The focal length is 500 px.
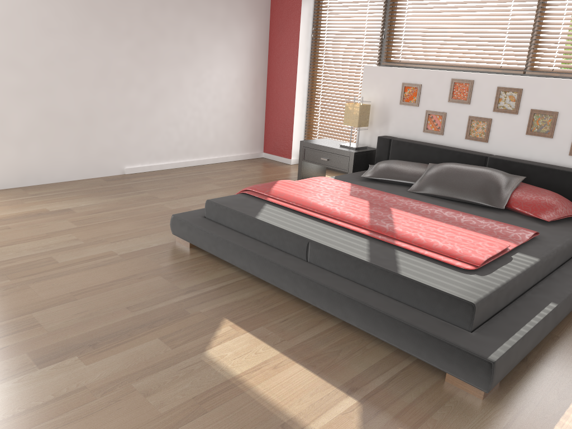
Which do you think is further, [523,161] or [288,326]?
[523,161]

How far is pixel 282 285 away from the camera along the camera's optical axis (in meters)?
2.60

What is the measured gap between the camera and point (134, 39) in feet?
15.5

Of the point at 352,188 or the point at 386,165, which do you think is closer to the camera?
the point at 352,188

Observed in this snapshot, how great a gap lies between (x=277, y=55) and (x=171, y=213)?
2.82 metres

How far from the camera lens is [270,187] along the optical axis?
134 inches

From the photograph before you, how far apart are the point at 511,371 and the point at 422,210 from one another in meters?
1.28

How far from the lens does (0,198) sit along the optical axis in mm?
4005

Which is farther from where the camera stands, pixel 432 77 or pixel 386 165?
pixel 432 77

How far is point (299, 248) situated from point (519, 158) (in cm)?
234

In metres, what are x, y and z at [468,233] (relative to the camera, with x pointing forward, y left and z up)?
(2.73, -1.01, -0.11)

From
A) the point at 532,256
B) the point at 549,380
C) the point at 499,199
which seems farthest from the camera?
the point at 499,199

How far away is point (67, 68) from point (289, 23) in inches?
98.1

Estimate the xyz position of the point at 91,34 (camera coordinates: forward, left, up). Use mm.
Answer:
(4437, 1739, 1613)

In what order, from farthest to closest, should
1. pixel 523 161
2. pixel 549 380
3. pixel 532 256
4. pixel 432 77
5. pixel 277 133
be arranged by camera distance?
pixel 277 133, pixel 432 77, pixel 523 161, pixel 532 256, pixel 549 380

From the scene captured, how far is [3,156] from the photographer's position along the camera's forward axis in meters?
4.18

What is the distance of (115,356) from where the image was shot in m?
2.05

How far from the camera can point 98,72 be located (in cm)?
457

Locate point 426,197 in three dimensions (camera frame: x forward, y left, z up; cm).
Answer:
(364, -103, 13)

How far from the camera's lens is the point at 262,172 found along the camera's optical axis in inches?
215

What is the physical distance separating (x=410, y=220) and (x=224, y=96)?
3401 mm

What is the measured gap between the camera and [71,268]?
2828 mm

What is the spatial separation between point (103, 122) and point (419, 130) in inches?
117
